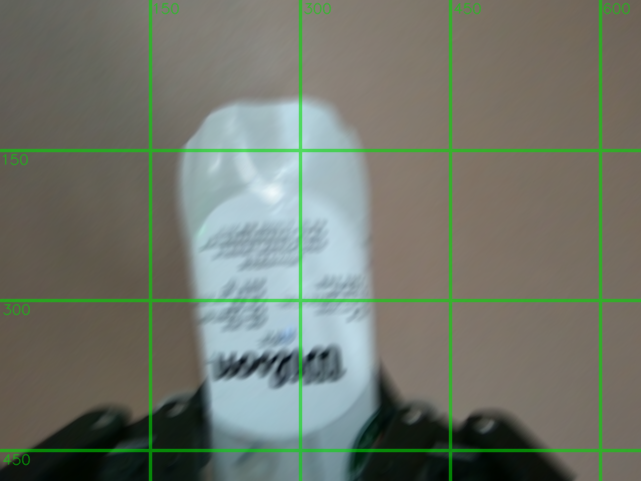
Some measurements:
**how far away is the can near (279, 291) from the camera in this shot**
The can near (279, 291) sits 117 mm from the camera.

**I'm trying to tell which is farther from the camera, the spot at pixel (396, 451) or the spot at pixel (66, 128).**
Between the spot at pixel (396, 451) and the spot at pixel (66, 128), the greater distance from the camera belongs to the spot at pixel (66, 128).

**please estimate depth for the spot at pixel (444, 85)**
The distance between the camera and the spot at pixel (444, 85) comes out to 235 mm.

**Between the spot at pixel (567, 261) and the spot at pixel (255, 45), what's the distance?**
The estimated distance from the spot at pixel (255, 45) to the spot at pixel (567, 261) is 222 mm.

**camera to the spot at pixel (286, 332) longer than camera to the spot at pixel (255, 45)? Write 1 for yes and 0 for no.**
0

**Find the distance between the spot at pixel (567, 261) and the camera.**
As far as I can tell, the spot at pixel (567, 261) is 221 mm from the camera.

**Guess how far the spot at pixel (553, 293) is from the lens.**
The camera is separated from the spot at pixel (553, 293) by 217 mm.

